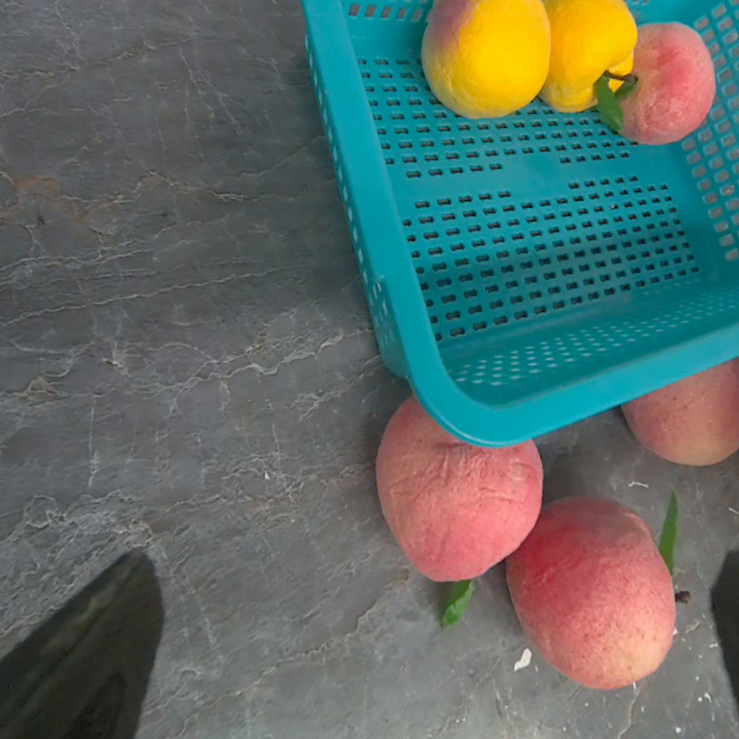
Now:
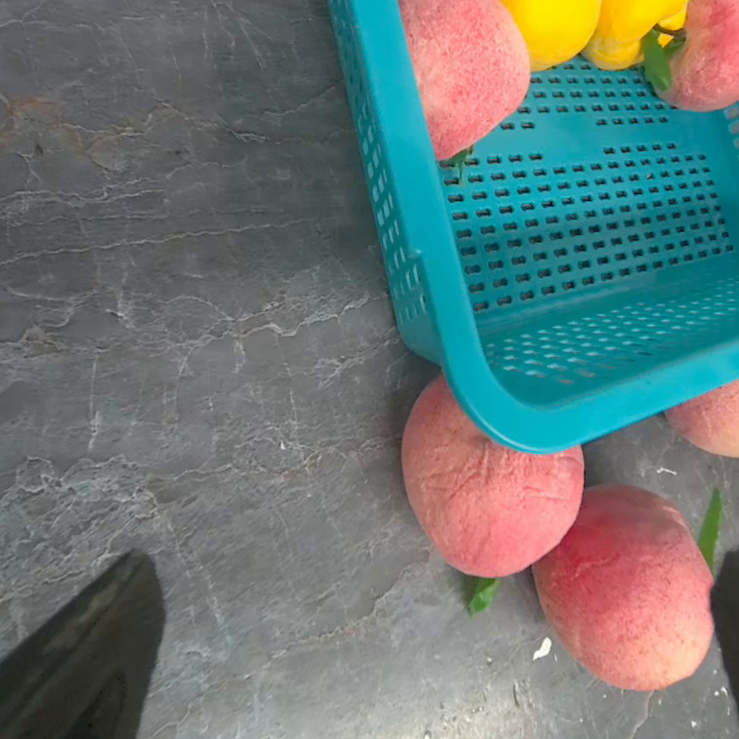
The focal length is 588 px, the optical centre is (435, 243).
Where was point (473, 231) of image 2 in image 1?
[447, 264]
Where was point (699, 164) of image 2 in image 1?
[661, 194]
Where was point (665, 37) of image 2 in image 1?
[615, 81]
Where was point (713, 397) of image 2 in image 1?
[667, 405]
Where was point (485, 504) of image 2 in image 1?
[444, 504]
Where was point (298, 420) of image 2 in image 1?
[280, 451]
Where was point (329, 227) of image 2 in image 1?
[304, 273]
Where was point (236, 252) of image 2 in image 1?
[219, 301]
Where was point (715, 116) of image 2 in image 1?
[673, 149]
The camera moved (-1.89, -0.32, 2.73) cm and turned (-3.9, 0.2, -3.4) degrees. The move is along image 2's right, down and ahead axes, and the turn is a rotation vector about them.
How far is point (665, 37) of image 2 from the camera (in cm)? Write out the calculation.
Same point in image 1: (615, 81)
Lens distortion: small, but non-square pixels can throw off triangulation
Estimated depth ≈ 36.0 cm
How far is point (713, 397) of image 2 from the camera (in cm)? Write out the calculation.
Same point in image 1: (667, 405)
Lens distortion: small, but non-square pixels can throw off triangulation
Estimated depth ≈ 29.3 cm
